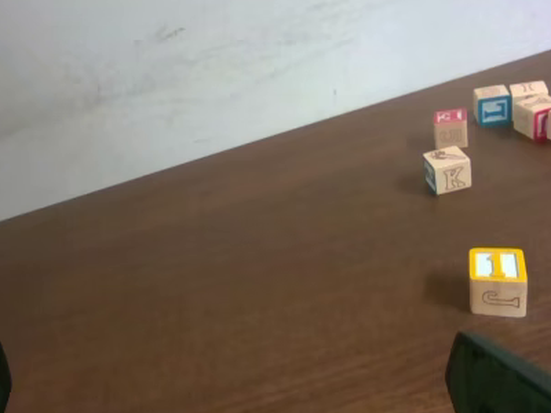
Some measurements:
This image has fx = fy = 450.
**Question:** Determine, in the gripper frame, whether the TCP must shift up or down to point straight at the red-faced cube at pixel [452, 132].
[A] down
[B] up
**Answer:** A

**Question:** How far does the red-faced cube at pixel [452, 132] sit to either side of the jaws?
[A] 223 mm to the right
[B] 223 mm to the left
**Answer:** A

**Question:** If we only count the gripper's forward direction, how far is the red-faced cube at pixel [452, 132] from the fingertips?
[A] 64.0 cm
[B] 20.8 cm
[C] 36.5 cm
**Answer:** C

